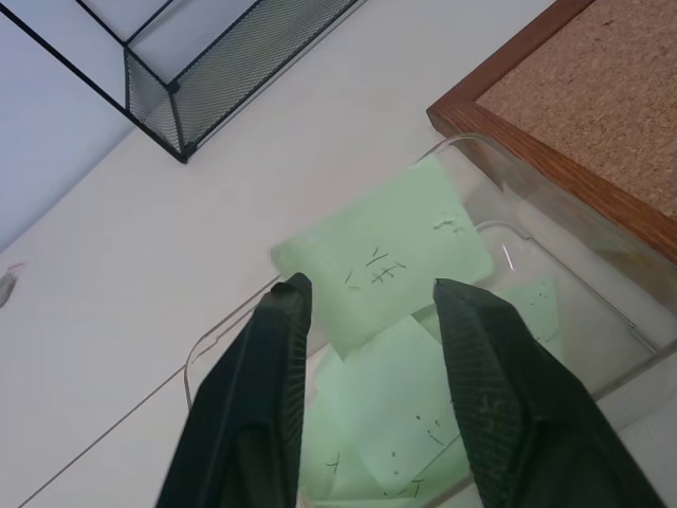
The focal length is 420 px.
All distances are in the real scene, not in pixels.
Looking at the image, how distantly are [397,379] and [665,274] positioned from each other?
0.10 meters

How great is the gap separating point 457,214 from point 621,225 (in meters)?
0.06

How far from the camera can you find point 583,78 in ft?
0.63

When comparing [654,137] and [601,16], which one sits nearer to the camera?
[654,137]

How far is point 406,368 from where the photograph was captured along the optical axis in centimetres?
16.1

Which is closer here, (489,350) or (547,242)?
(489,350)

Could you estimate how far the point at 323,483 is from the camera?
0.16 meters

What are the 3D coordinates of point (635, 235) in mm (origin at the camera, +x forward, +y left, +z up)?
(146, -106, 8)

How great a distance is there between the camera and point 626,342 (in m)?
0.13

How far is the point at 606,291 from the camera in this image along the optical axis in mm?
145

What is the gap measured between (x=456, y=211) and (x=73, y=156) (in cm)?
44.7

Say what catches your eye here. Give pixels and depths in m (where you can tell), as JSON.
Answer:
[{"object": "clear box", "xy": [550, 265]}, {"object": "green note", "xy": [385, 260], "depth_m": 0.173}]

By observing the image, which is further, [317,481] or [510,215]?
[510,215]

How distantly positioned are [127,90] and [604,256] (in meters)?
0.39

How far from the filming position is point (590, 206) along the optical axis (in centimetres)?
16.0

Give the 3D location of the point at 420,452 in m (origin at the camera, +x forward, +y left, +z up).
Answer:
(0.145, -0.029, -0.068)

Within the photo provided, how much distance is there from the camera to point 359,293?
0.17 metres

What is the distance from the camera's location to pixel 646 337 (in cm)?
13.2
